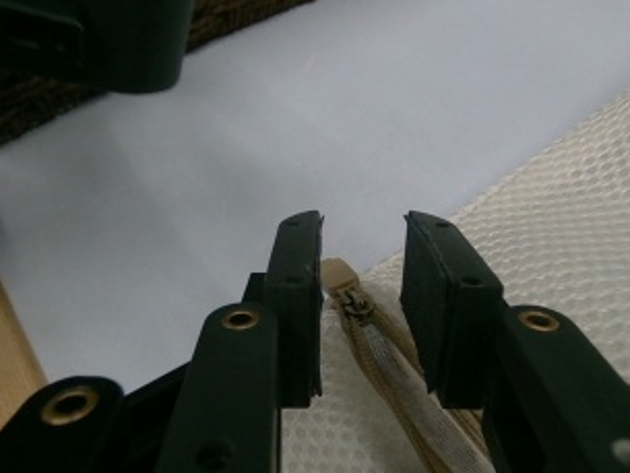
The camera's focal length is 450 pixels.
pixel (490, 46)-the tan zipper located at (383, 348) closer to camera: The tan zipper located at (383, 348)
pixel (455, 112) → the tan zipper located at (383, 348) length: 4.8 in
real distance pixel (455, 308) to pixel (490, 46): 7.7 in
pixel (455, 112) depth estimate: 7.6 in
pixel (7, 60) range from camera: 3.2 in
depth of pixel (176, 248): 6.4 in
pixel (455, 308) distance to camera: 2.8 in
